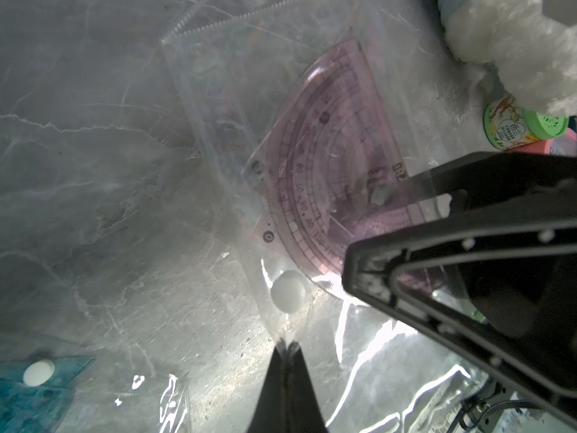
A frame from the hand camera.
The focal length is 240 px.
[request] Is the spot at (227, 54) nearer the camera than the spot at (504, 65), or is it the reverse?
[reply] The spot at (227, 54)
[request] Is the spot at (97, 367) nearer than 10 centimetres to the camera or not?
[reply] No
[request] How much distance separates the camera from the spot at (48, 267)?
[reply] 15.7 centimetres
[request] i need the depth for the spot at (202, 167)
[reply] 19.3 centimetres
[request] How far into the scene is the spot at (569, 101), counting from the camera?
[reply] 22.7 centimetres
